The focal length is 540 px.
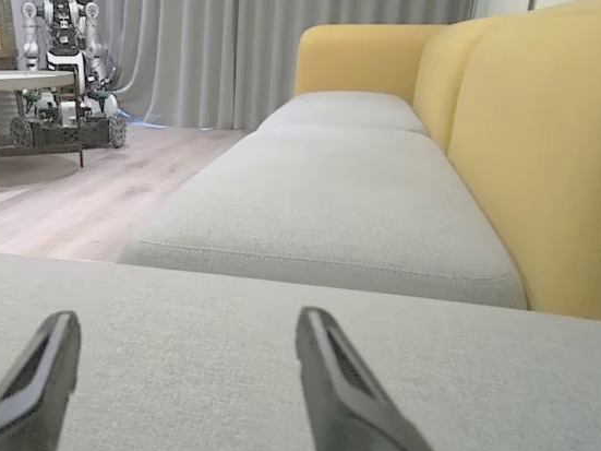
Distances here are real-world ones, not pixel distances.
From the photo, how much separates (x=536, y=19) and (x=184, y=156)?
7.180 ft

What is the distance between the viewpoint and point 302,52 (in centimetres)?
308.5

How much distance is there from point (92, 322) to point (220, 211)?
16.77 inches

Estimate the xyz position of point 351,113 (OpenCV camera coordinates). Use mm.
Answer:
(170, -395, 2050)

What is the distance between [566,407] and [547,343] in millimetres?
99

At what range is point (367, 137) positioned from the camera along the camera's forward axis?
150.5 centimetres

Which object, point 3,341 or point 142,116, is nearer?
point 3,341

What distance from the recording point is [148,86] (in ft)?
13.442

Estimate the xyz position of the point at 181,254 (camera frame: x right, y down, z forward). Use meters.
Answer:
(-0.168, 0.041, 0.755)

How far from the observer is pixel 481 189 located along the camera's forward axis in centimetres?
119.0

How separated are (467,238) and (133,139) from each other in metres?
3.114

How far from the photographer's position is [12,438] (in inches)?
2.76

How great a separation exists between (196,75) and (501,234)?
3.450m

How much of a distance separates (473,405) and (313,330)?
0.306 m

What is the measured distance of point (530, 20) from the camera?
1245mm

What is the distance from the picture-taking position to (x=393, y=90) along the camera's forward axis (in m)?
2.999

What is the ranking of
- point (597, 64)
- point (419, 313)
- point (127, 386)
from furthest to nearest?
point (597, 64), point (419, 313), point (127, 386)

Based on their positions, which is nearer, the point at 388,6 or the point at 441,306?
the point at 441,306

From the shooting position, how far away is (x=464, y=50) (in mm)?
1781

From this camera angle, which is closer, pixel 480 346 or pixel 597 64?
pixel 480 346

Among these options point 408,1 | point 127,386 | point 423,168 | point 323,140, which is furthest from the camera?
point 408,1

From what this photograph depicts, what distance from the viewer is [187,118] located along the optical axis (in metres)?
4.132

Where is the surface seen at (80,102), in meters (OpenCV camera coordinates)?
(-1.212, -0.696, 2.884)
